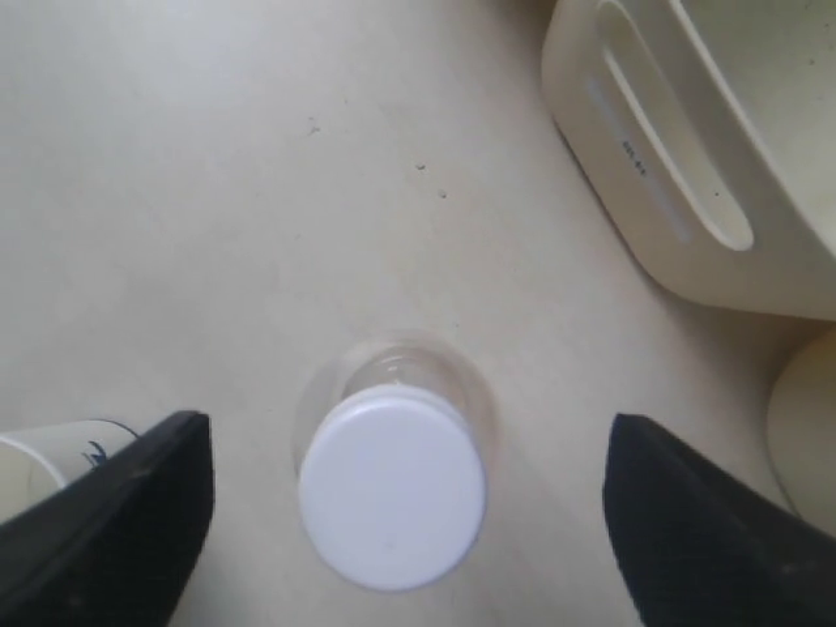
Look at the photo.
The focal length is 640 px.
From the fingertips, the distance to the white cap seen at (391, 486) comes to 1.3cm.
